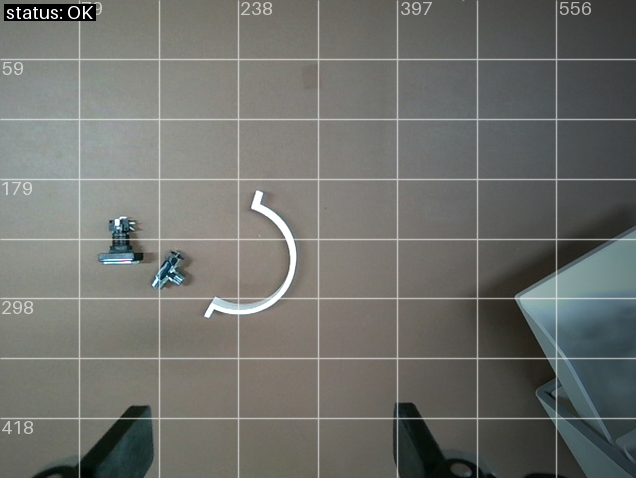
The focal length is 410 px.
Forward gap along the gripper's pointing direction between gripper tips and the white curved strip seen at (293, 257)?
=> roughly 41.5 centimeters
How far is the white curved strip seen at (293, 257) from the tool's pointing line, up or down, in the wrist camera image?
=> 2.7 centimeters up
